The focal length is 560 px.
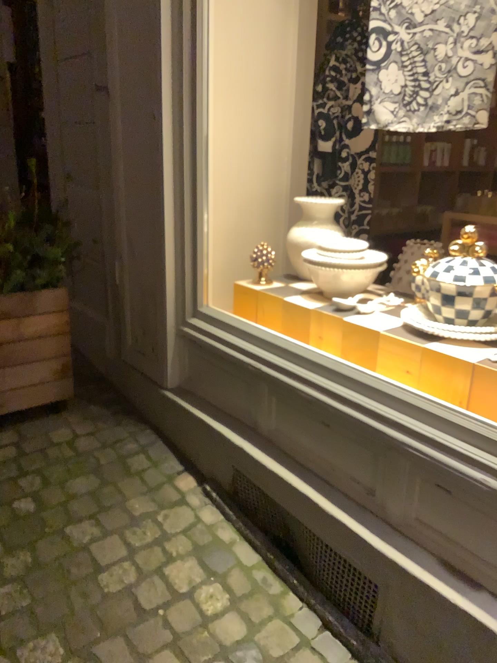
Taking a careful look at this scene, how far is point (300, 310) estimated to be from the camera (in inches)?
70.7

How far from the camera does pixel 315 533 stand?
154 cm

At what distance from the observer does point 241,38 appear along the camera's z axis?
196 centimetres

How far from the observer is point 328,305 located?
1757mm

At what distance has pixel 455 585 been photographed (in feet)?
4.04

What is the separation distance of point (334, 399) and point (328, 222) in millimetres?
824

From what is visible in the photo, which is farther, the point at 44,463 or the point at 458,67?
the point at 44,463

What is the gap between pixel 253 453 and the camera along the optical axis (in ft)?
5.70

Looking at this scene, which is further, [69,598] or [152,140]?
[152,140]

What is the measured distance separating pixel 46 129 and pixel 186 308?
1.36 metres

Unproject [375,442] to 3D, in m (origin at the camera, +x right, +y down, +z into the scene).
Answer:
(0.33, 0.30, 1.41)

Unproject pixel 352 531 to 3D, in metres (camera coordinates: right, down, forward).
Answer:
(0.27, 0.53, 1.41)

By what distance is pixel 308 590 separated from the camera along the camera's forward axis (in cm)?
158

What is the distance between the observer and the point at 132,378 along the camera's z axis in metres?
2.42

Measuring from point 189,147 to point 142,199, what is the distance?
12.1 inches

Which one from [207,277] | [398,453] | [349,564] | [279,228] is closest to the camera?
[398,453]

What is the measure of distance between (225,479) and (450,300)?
969 mm

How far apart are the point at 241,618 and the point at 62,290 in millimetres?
1352

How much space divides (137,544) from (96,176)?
154 cm

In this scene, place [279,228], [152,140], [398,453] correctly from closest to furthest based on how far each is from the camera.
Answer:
[398,453]
[152,140]
[279,228]

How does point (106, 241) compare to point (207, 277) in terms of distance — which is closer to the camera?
point (207, 277)

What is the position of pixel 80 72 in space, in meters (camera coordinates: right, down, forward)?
(-0.71, -1.07, 2.37)

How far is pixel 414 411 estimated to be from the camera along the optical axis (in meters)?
1.32
